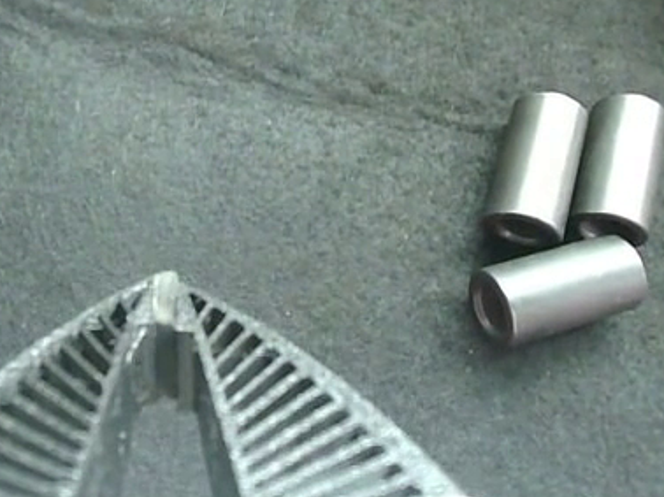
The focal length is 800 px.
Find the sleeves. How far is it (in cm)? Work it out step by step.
Pixel: (566, 290)
Edge pixels: (473, 314), (642, 266)
Size in the image = sqrt((642 - 473)^2 + (314 - 266)^2) = 176 px
Actual size: about 3.8 cm
Distance from the camera = focal length * actual size / size in the image = 800 * 3.8 / 176 = 17.3 cm
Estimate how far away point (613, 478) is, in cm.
17.4
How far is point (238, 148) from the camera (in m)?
0.192
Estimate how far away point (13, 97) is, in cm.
18.9
